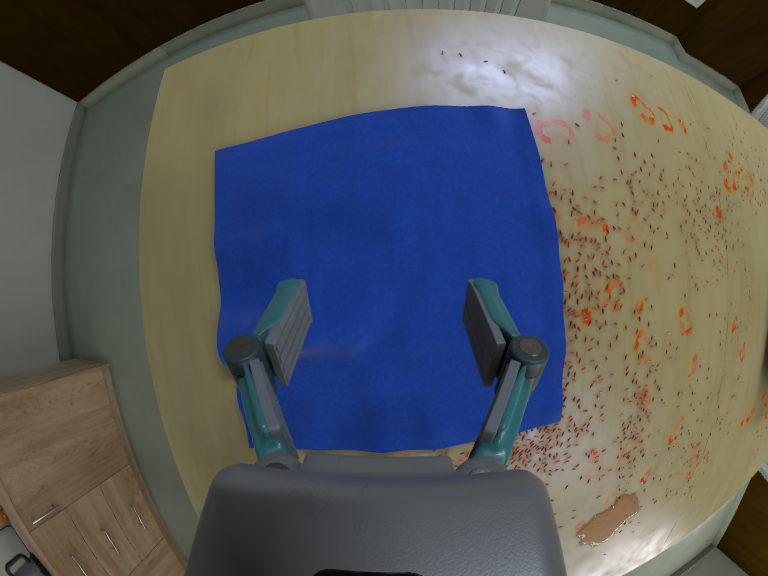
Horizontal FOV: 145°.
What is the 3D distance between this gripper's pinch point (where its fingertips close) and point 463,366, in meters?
0.116

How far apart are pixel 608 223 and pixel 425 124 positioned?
7.27 inches

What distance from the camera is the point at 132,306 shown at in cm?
101.7

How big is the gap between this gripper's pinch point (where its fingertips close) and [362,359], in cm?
9.9

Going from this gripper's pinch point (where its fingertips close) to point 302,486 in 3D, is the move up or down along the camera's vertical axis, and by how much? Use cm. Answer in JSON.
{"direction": "down", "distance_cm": 2.7}

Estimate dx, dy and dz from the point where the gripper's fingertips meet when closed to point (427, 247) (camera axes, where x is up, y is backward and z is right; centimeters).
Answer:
(4.0, -8.5, 3.1)

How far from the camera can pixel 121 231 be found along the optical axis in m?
1.013

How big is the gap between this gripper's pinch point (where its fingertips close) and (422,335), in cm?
9.1

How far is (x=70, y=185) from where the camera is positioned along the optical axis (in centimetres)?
102.5

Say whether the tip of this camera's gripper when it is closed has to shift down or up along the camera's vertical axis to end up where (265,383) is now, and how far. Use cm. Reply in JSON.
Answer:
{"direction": "down", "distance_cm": 1.9}

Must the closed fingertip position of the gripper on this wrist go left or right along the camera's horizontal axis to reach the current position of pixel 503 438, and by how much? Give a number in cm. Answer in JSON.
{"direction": "right", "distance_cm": 3.2}

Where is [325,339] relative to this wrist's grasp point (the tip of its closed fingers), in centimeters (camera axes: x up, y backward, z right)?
(-2.7, -7.7, -4.3)

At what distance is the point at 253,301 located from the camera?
0.226 m

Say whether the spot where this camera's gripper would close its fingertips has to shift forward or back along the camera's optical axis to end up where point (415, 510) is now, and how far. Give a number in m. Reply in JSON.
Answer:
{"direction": "back", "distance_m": 0.093}

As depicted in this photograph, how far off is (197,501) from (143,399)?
4.021ft

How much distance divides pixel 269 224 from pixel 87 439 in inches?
60.13

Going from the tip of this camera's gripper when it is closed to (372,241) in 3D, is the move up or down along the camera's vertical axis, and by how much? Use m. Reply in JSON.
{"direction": "up", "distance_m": 0.044}

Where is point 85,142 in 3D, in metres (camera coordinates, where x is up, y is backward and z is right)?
(0.867, -1.020, -1.778)

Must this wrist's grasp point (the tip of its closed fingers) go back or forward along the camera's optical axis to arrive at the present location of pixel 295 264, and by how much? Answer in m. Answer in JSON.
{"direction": "forward", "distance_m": 0.087}

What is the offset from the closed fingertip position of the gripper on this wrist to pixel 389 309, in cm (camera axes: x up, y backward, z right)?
(-0.6, -8.6, 0.3)
